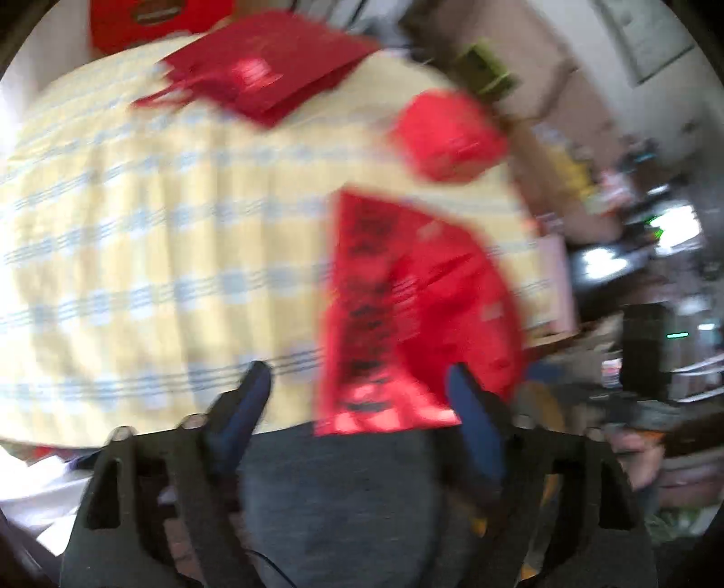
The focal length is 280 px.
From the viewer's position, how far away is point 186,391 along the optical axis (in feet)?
0.42

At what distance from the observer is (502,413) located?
0.256 feet

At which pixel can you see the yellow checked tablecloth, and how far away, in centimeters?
[159,272], 13.8 centimeters

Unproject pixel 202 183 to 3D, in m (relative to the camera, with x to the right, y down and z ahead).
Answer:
(-0.108, -0.076, 0.162)

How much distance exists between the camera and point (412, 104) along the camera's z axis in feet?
0.66

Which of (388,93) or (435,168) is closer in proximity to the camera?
(435,168)

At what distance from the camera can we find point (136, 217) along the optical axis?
13.8 cm

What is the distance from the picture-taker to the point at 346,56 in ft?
0.71

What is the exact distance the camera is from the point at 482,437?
0.251ft

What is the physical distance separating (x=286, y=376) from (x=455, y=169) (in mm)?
212

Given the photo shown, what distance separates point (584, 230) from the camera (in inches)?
40.09

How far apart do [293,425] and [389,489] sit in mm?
122

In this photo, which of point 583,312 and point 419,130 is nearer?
point 419,130

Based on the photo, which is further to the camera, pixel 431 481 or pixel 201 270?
pixel 431 481

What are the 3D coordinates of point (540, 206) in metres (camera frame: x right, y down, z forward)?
(0.608, -0.291, 0.762)

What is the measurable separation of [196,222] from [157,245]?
0.099 ft

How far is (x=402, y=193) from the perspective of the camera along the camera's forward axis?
23.2cm

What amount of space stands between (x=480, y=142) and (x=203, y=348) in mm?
268
